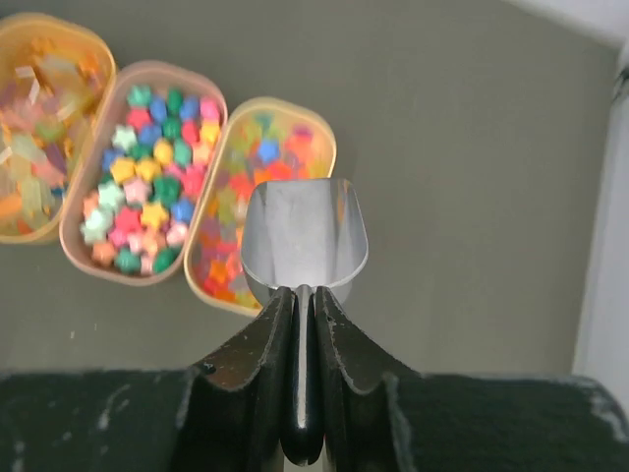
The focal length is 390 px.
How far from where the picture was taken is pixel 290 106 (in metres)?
0.36

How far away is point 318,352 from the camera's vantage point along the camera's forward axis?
104mm

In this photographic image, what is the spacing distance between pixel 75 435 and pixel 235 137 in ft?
1.15

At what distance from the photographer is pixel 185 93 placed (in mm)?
362

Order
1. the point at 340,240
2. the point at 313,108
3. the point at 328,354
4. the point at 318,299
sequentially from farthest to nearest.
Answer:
the point at 313,108 > the point at 340,240 > the point at 318,299 > the point at 328,354

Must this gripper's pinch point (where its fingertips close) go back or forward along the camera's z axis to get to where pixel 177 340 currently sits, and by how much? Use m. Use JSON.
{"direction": "forward", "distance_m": 0.206}

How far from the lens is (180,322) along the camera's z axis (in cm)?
35.7

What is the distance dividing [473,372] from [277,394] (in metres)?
0.39

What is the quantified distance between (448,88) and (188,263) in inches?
13.56

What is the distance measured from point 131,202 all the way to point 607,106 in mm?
569

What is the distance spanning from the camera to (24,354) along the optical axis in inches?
13.01

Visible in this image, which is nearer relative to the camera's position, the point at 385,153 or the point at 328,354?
the point at 328,354

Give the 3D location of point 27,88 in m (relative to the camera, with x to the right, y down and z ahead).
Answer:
(-0.254, -0.134, 0.337)

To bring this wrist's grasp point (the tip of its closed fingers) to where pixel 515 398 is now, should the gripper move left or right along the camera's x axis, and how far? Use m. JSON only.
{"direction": "right", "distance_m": 0.022}

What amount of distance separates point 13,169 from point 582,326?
1.970ft

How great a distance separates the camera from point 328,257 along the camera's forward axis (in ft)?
0.53

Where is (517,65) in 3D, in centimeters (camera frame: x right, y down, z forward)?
(24.7, -21.1, 46.3)

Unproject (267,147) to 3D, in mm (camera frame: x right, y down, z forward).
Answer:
(-44, -86, 361)

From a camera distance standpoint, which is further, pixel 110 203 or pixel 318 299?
pixel 110 203

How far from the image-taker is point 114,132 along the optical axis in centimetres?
34.6

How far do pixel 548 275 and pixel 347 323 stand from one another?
1.376 ft

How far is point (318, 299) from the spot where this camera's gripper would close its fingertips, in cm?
2.3

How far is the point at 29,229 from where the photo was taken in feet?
1.06

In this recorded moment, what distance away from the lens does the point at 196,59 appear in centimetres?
38.8

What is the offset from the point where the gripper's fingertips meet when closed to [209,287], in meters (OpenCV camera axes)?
(-0.088, 0.022, 0.190)

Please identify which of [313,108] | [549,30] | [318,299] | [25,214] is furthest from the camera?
[549,30]

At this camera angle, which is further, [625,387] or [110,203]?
[625,387]
